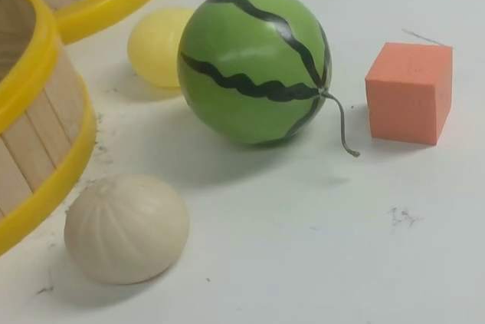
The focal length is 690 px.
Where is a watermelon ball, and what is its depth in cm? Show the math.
Position in the image: (253, 53)
Endpoints: (187, 101), (331, 61)
Size in the image = sqrt((331 - 187)**2 + (101 - 61)**2) = 149 px
True size ~ 7.3 cm
Depth = focal length * true size / size in the image = 690 * 7.3 / 149 = 33.8 cm
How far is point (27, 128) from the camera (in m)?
0.331
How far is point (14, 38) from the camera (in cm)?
42.4
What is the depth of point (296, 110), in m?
0.337
